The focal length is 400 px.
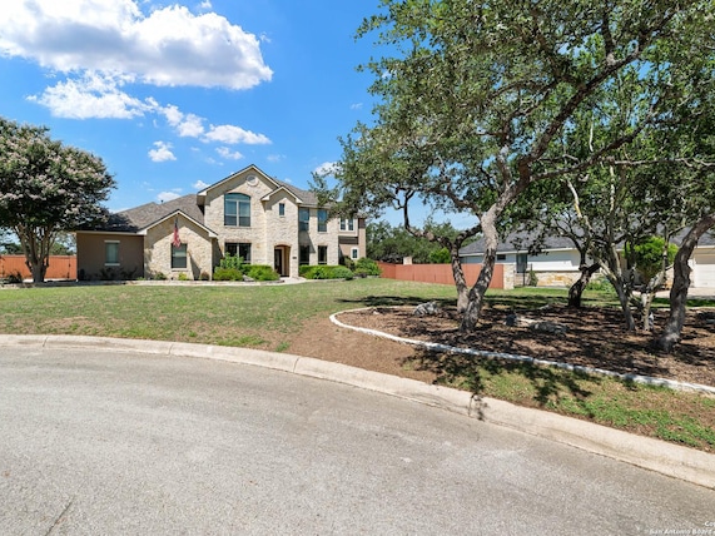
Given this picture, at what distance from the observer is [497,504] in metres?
2.90

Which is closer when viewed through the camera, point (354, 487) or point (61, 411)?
point (354, 487)

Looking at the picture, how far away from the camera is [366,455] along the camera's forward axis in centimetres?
357

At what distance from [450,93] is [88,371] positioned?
6.61 m

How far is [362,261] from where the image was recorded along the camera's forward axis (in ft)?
107

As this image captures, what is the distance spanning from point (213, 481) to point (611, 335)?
7.57 meters

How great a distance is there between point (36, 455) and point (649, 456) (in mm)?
5293

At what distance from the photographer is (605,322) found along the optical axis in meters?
9.44

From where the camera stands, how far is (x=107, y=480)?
3022mm

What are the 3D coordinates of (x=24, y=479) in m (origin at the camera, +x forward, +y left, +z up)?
(3.01, 2.50, -1.59)

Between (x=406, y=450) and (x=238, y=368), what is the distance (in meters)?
3.43

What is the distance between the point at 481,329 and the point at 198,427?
572cm

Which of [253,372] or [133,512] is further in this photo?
[253,372]

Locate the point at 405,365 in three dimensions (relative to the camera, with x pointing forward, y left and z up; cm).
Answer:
(589, -70, -142)

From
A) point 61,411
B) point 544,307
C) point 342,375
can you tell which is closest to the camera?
point 61,411

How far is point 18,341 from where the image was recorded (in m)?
7.51

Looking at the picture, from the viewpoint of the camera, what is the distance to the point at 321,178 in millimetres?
13202

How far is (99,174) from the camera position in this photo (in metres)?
21.4

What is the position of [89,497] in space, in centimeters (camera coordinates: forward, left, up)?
(281, 188, -161)

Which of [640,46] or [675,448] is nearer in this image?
[675,448]

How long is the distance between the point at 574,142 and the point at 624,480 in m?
8.40

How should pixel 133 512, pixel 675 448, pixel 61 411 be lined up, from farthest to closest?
1. pixel 61 411
2. pixel 675 448
3. pixel 133 512

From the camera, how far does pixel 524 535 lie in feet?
8.37
